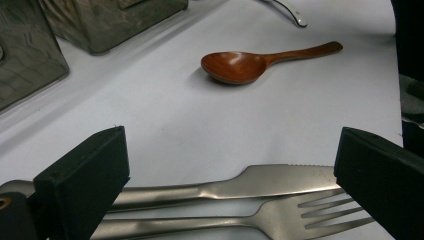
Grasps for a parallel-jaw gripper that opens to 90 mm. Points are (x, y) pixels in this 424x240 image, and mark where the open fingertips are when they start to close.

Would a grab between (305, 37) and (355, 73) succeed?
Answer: No

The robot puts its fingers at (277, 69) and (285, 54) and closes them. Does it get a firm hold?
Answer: No

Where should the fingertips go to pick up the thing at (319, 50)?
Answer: [[256, 49], [293, 80]]

